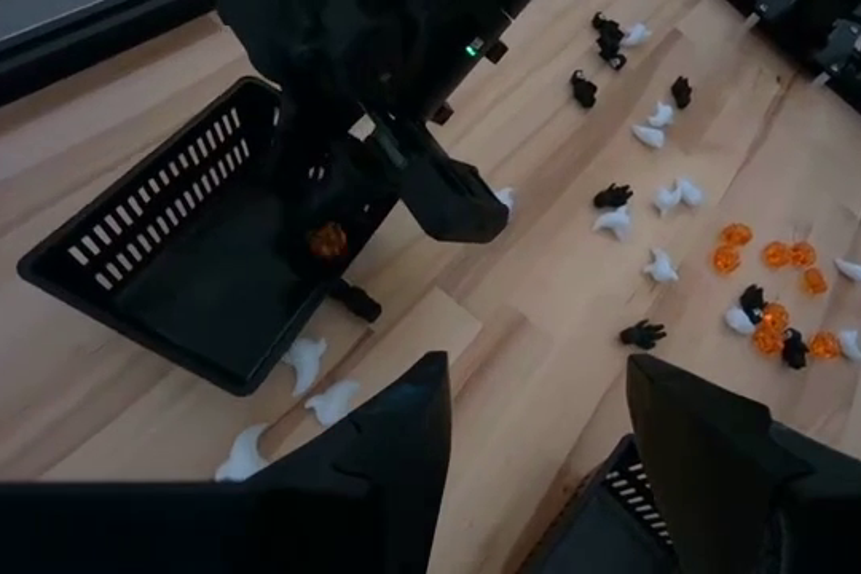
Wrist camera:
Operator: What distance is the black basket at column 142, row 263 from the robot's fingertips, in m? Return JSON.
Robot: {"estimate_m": 0.275}
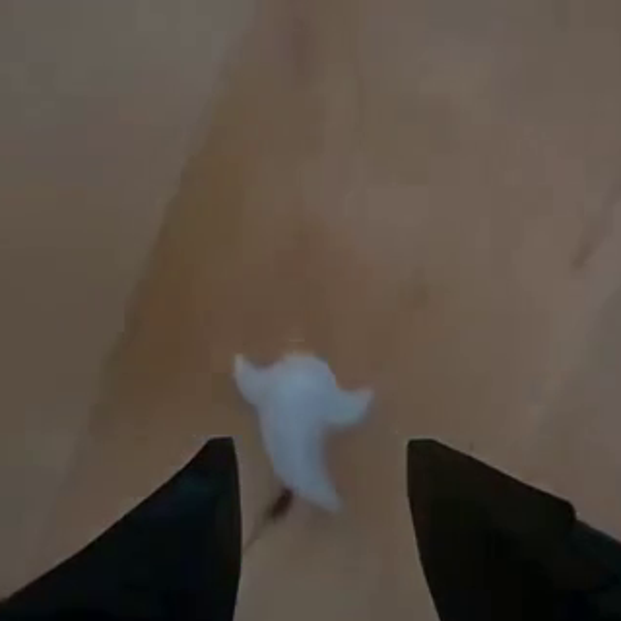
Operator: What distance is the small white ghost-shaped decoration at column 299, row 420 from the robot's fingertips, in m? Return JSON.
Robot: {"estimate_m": 0.022}
